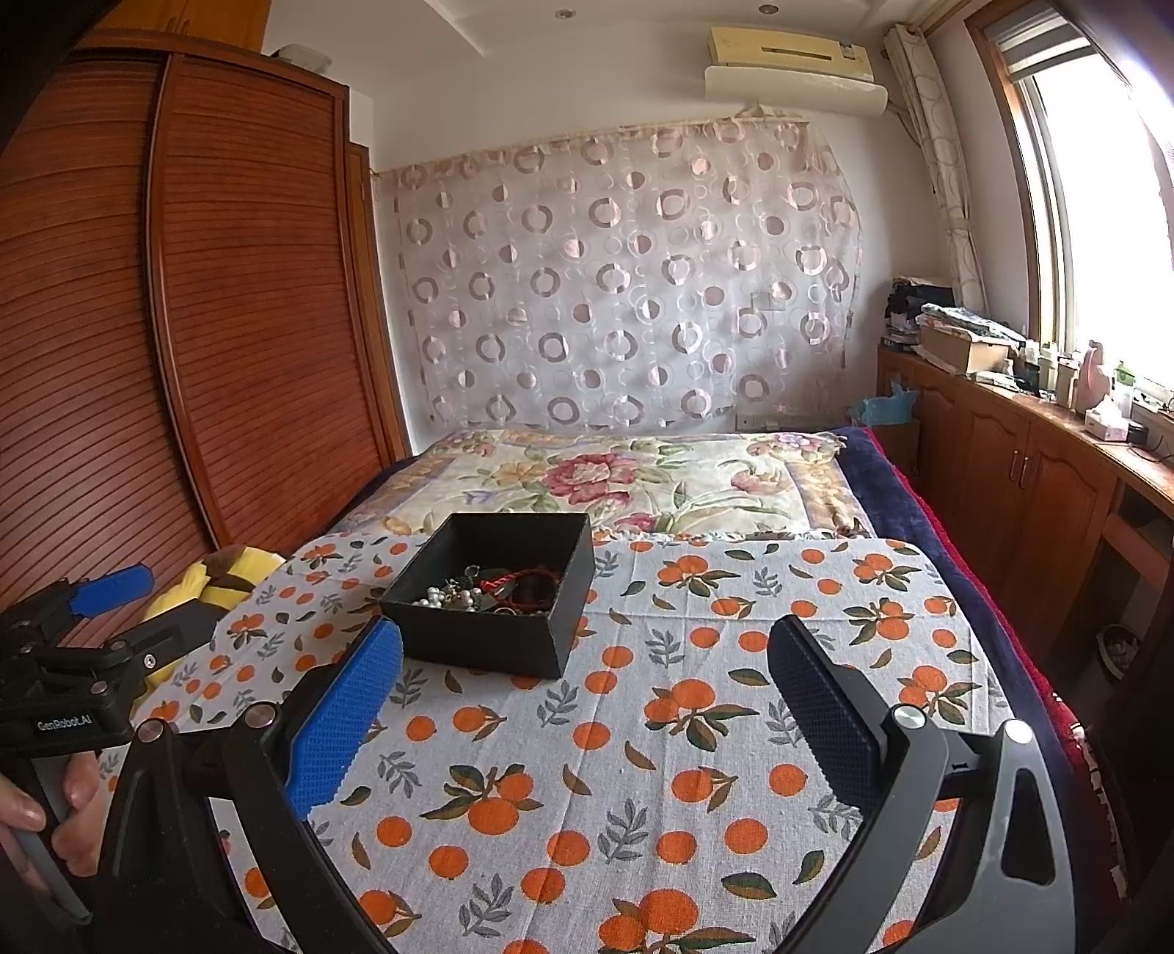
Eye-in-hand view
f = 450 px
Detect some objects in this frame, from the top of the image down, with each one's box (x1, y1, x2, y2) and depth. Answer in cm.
- beige curtain: [390, 117, 861, 432], 183.5 cm
- blue plastic bag: [850, 377, 919, 426], 149.4 cm
- cardboard box: [870, 420, 920, 481], 150.5 cm
- floral blanket: [336, 430, 871, 541], 106.5 cm
- black open box: [379, 513, 594, 678], 26.6 cm
- floral blanket: [139, 534, 1011, 954], 19.5 cm
- yellow plush toy: [142, 545, 284, 690], 52.4 cm

